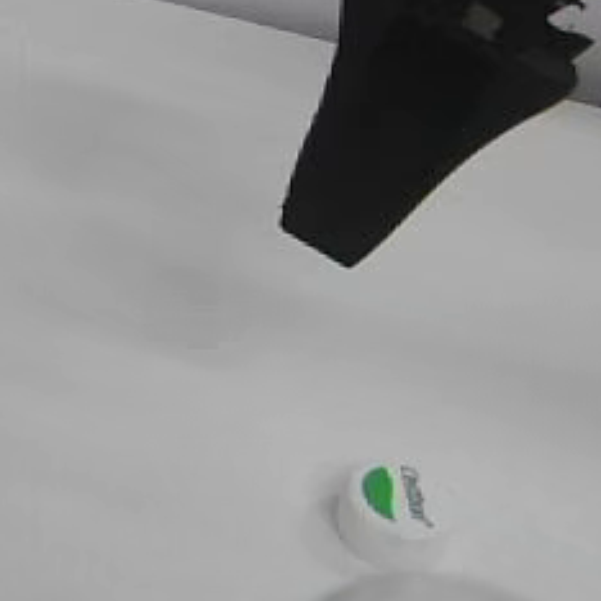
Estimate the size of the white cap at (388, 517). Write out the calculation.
True size ≈ 2.8 cm
Edge pixels: (337, 517), (437, 517)
Apparent size = 437 − 337 = 100 px
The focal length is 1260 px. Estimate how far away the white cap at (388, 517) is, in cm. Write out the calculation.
Distance = focal length × true size / apparent size = 1260 × 2.8 / 100 = 35.3 cm
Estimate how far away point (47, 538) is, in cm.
32.7
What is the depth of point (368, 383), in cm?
41.5
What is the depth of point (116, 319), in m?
0.42
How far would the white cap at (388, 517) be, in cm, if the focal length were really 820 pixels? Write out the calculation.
Distance = focal length × true size / apparent size = 820 × 2.8 / 100 = 23.0 cm
